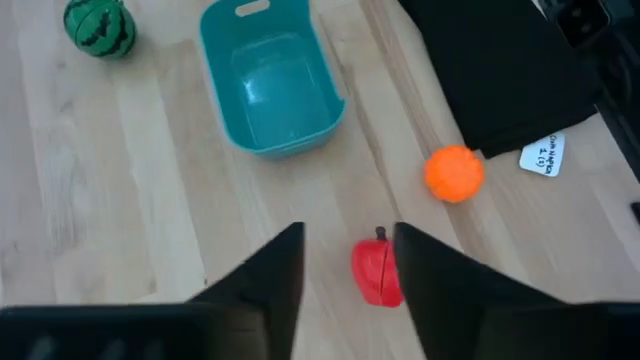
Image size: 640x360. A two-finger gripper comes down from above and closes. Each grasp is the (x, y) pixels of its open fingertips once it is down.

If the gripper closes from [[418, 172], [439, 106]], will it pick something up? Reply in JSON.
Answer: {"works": false, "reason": "finger_hits_object"}

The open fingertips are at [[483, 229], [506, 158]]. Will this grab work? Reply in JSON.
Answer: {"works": false, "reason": "misses"}

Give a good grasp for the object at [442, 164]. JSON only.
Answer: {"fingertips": [[423, 147], [470, 209]]}

